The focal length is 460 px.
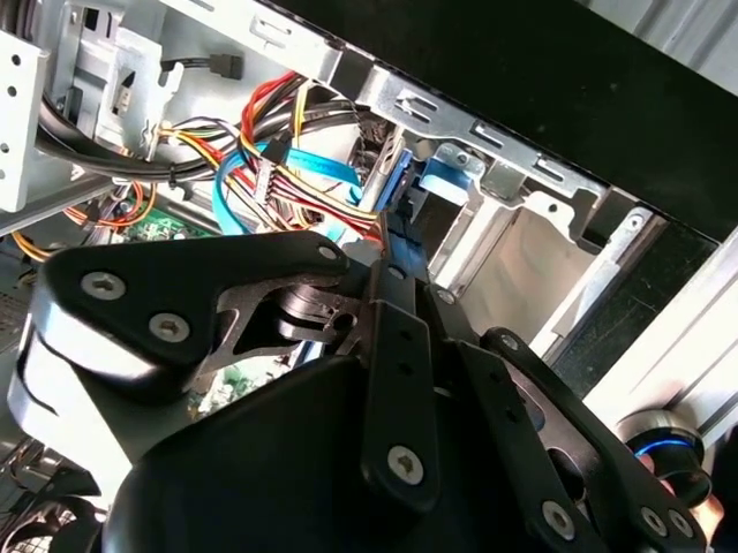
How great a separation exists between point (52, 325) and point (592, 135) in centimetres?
13.7

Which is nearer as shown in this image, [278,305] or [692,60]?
[278,305]

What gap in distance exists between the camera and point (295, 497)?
62mm

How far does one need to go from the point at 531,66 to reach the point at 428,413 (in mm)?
100

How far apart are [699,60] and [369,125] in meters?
0.208

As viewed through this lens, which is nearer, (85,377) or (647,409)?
(85,377)

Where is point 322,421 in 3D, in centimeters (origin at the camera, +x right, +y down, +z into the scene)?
(-0.7, 2.4, 7.5)

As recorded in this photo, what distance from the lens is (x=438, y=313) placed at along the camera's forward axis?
0.118 meters

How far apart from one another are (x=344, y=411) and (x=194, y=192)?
28.2 cm

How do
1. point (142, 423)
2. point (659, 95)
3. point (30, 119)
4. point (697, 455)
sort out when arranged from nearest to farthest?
point (142, 423) → point (659, 95) → point (30, 119) → point (697, 455)

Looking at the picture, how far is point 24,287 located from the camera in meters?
0.329

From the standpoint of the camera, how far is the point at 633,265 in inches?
5.80

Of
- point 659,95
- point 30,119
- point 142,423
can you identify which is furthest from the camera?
point 30,119

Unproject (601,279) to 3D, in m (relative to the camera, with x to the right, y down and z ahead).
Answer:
(0.080, 0.002, 0.154)

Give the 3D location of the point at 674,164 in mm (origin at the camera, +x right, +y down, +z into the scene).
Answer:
(90, -32, 132)

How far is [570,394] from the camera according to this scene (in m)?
0.111

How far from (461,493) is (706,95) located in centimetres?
12.7

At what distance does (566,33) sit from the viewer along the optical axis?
12.1 centimetres

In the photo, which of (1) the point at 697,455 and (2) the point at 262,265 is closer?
(2) the point at 262,265

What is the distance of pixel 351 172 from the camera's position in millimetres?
211

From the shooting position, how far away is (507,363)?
0.114 meters

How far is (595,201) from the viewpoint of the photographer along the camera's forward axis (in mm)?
147

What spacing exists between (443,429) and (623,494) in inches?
1.41
